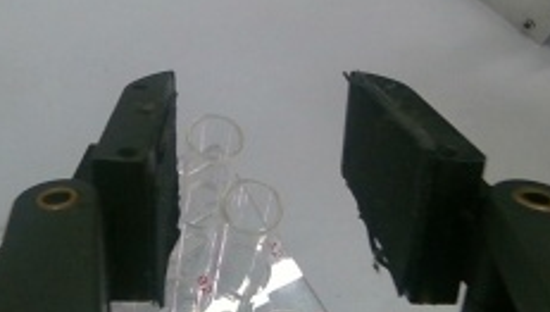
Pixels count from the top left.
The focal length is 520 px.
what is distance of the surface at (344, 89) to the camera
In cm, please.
30.3 centimeters
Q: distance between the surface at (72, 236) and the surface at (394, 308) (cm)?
19.1 centimeters
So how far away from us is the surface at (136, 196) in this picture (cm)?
7.7 centimeters
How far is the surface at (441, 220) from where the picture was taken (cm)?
8.3 centimeters
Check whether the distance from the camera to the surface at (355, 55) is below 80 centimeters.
yes
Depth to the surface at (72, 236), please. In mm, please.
64 millimeters
